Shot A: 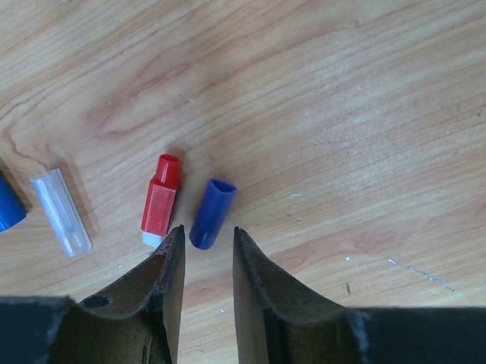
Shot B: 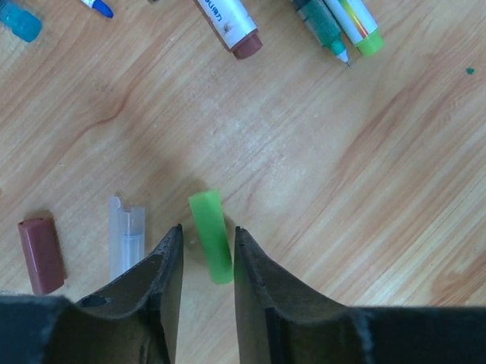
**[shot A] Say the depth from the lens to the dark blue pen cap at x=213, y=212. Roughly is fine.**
The depth of the dark blue pen cap at x=213, y=212 is 15 cm.

